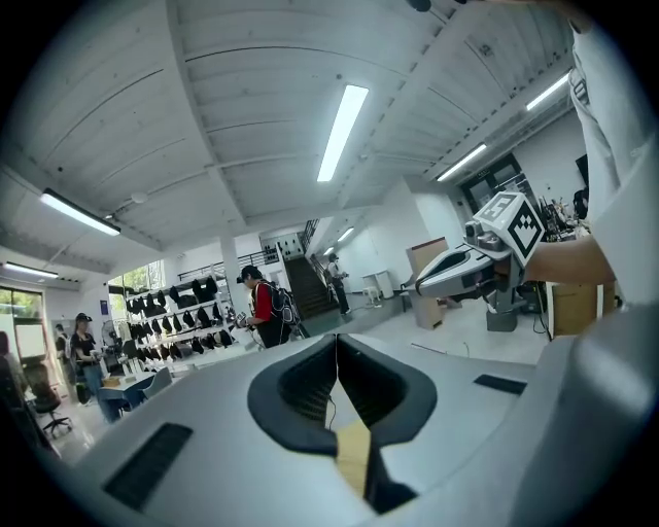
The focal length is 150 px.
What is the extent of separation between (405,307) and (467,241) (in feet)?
12.170

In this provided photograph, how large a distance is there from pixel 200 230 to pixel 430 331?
14.532ft

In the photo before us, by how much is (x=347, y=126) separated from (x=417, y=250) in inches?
72.25

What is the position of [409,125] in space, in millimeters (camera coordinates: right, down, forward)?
(1069, -1887, 1597)

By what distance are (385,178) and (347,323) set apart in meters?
3.144

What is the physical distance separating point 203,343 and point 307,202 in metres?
3.093

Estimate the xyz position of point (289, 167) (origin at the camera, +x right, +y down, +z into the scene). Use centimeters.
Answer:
(-58.1, -131.7, 193.5)

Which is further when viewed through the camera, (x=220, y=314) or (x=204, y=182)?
(x=220, y=314)

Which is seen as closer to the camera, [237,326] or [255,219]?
[237,326]

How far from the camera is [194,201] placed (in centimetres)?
175.2

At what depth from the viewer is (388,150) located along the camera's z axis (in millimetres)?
2111

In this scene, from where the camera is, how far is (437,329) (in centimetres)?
198.2

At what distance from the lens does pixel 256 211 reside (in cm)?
272.6

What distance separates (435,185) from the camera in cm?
322.2

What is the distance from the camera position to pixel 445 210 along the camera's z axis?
3.129 meters

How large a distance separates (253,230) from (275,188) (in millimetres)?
1023

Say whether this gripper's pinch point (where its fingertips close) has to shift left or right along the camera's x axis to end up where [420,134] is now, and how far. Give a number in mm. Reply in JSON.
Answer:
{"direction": "right", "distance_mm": 1356}

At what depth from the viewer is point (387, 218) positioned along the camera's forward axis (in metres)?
3.753

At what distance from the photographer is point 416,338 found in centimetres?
201.6

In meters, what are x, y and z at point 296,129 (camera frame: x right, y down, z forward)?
(-0.383, -1.431, 1.356)

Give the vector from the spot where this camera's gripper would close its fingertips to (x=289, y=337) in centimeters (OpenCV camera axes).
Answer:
(-46.0, 76.6, 144.9)

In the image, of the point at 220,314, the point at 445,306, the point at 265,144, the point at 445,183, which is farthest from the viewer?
the point at 445,183

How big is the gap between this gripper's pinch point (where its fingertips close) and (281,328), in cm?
160.9

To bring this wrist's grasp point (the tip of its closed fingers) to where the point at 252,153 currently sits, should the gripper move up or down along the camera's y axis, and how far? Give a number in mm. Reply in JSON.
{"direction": "up", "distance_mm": 1308}

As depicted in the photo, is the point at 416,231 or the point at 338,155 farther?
the point at 416,231

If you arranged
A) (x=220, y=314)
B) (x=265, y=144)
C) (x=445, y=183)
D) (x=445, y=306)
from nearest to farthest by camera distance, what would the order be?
(x=265, y=144)
(x=220, y=314)
(x=445, y=306)
(x=445, y=183)

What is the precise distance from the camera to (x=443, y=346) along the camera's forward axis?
1548mm
